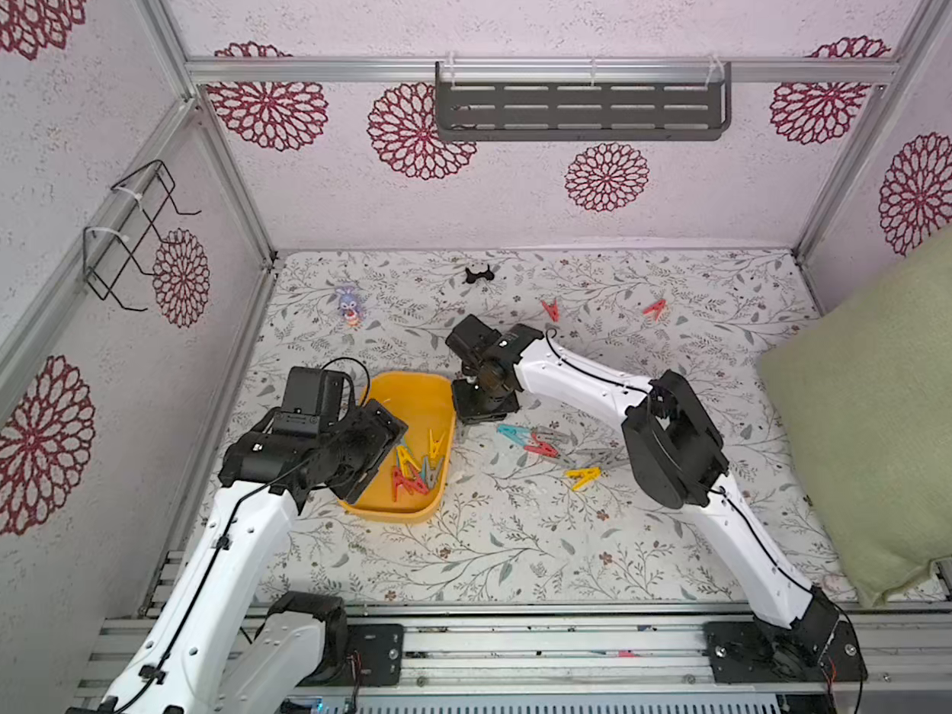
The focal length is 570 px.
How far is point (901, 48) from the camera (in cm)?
93.5
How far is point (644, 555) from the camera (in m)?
0.844
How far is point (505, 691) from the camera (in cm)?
73.2
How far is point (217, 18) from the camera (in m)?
0.899
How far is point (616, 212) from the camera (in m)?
1.226
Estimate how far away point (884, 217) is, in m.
1.035
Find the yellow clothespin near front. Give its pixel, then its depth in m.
(582, 477), 0.913 m
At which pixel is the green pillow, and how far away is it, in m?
(947, 397), 0.707 m
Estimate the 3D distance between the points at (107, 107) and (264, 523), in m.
0.649
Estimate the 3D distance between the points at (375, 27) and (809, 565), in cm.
106.2
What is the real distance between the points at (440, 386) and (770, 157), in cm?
78.2
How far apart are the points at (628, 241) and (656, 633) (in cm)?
77.7
